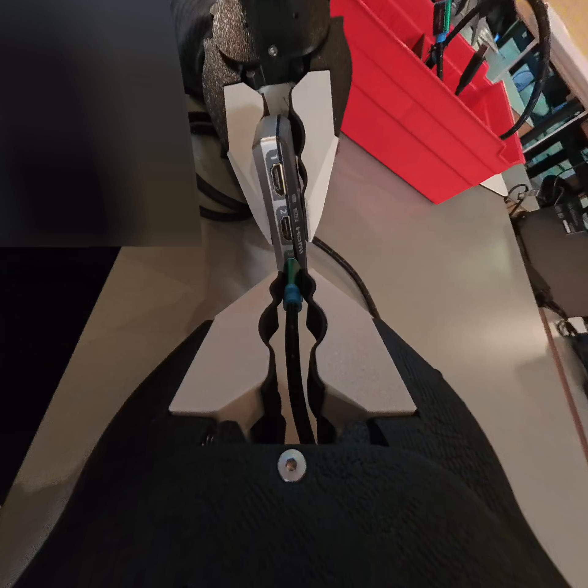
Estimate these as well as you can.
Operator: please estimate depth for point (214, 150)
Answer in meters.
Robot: 0.223 m
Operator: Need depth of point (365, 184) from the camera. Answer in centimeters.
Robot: 31.2 cm
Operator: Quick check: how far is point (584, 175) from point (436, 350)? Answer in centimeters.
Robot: 208.3 cm
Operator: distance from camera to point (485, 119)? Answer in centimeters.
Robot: 37.1 cm
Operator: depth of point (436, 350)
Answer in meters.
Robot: 0.270 m
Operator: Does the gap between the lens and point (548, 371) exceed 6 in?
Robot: yes
